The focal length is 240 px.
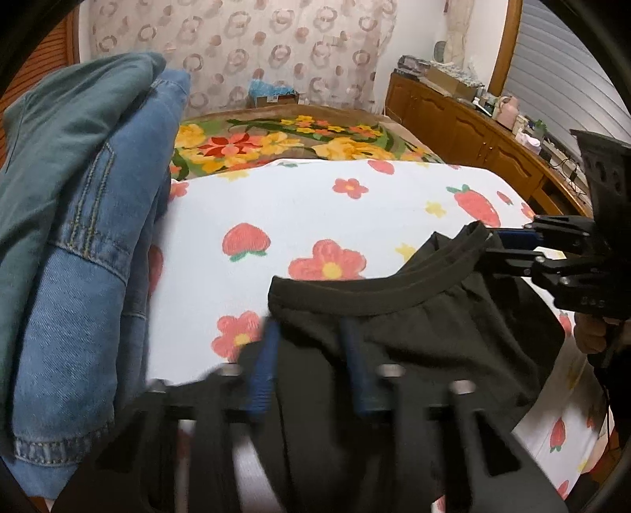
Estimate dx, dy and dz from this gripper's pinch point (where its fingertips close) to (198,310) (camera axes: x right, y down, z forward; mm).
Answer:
(-66, -7, 3)

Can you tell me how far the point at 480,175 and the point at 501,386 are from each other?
0.338 meters

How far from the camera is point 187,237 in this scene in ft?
0.544

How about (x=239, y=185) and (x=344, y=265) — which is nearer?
(x=344, y=265)

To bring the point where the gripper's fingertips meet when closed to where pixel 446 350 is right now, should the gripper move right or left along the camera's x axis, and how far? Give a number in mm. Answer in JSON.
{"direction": "right", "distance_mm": 79}

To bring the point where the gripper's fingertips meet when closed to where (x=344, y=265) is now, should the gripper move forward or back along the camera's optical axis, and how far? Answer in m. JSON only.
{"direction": "forward", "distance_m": 0.034}

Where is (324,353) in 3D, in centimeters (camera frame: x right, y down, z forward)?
(0.8, 4.5, 11.9)

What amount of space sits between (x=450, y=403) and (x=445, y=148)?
173.1cm

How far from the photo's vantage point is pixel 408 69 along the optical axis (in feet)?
4.437

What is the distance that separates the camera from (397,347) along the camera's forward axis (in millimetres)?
121

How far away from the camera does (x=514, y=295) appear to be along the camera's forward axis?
5.19 inches

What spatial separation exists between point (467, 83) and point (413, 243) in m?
1.792

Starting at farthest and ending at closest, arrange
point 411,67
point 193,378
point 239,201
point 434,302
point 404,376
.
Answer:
1. point 411,67
2. point 239,201
3. point 434,302
4. point 193,378
5. point 404,376

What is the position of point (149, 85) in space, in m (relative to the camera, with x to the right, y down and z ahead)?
(-0.092, -0.102, 0.088)

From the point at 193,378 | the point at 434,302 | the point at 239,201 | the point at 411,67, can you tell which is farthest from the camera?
the point at 411,67

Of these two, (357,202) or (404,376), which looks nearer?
(404,376)

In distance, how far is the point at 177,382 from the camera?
107mm

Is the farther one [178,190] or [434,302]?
[178,190]

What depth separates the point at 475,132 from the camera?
1.052 meters

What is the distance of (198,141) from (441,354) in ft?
3.277

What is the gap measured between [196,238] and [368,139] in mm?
1009

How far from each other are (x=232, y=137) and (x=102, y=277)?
94.4cm

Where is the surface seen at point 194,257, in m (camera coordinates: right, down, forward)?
(-0.080, -0.005, 0.156)

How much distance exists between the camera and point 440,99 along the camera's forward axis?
1.188 m

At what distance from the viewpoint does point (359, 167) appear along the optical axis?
0.248m

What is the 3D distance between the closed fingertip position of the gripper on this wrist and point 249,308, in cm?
3.7

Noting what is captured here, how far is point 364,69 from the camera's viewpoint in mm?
1416
